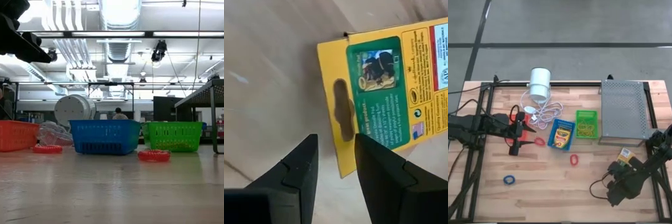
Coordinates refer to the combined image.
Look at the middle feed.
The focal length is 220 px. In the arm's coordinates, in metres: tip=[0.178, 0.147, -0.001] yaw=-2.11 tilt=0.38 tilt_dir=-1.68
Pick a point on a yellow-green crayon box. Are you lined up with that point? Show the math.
Yellow-green crayon box: at (407, 84)
Where the gripper would land: (340, 144)
Gap right in the picture ≈ 0.042 m
Gap up in the picture ≈ 0.030 m
Picture right, in the arm's axes = (cos(yaw), sin(yaw)) = (cos(-2.11), sin(-2.11)) = (-0.513, -0.858)
Picture up, in the arm's axes = (-sin(yaw), cos(yaw)) = (0.858, -0.513)
Move = gap right × picture right + gap up × picture up = 0.042 × (-0.513, -0.858) + 0.030 × (0.858, -0.513) = (0.004, -0.051) m
Target = tip + move = (0.178, 0.147) + (0.004, -0.051) = (0.182, 0.096) m
Distance to move = √(0.004² + (-0.051)²) = 0.051 m
Lined up (within 0.02 m)? 0.051 ≥ 0.02, so no
